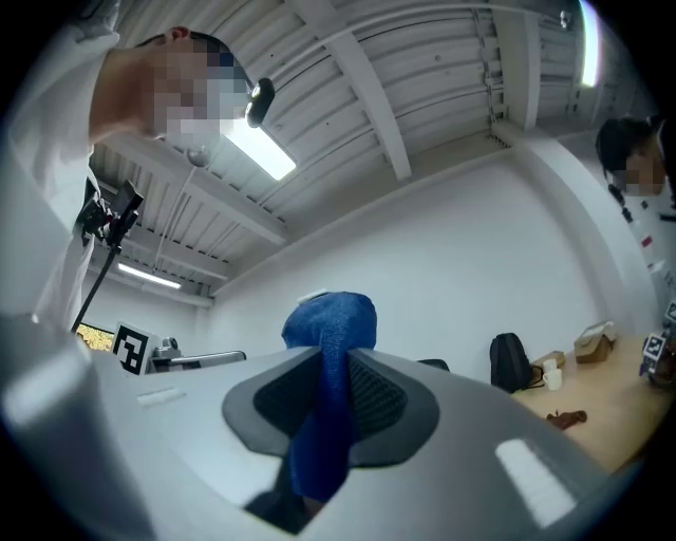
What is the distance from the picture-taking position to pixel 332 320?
0.109 m

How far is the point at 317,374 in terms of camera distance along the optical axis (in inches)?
3.81

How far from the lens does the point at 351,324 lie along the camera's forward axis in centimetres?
10.8

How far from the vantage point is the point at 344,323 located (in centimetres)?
10.7

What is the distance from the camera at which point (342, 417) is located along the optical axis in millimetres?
86

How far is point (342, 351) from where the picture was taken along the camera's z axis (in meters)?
0.101

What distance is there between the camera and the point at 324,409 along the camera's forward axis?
0.089 meters

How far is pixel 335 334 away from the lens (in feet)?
0.343

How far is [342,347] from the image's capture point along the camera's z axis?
0.333 feet

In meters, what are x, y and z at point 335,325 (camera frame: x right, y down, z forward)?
(-0.003, 0.040, 0.107)
